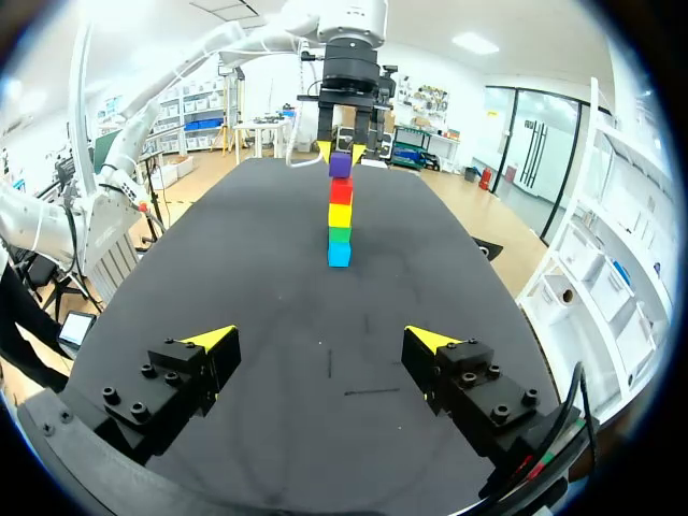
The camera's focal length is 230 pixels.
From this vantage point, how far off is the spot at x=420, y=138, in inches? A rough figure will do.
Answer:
143 in.
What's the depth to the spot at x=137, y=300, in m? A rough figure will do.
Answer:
0.24 m.
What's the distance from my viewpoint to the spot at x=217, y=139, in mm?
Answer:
4051 mm.
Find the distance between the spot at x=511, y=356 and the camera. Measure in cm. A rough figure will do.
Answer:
21 cm.
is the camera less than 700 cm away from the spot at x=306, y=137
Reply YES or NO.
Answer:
YES.
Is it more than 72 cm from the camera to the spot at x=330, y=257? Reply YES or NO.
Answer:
NO.
